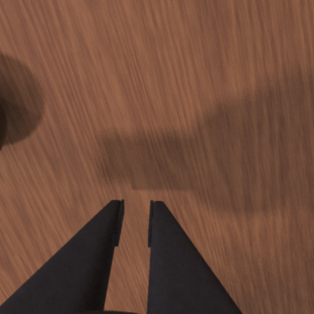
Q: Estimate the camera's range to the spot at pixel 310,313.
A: 22.7 cm
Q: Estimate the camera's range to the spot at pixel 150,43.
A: 16.5 cm
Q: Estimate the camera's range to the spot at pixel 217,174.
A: 19.0 cm
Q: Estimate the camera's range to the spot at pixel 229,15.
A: 16.0 cm
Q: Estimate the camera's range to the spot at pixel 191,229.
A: 20.3 cm
